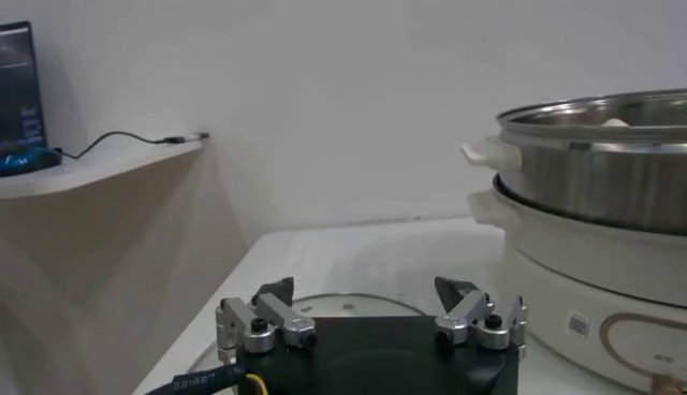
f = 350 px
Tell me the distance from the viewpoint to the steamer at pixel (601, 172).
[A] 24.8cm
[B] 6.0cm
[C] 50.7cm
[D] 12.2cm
A
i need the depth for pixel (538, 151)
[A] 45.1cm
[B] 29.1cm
B
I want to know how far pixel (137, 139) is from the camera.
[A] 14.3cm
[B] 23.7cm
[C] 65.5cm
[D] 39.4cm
C
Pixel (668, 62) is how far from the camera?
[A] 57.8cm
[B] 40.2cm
A
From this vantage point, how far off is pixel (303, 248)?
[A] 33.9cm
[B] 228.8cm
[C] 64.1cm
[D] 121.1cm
C
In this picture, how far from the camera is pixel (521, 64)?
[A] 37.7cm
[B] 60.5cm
B
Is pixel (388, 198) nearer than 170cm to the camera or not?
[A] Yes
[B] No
A
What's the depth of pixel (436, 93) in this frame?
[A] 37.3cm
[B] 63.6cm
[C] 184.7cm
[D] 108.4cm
B
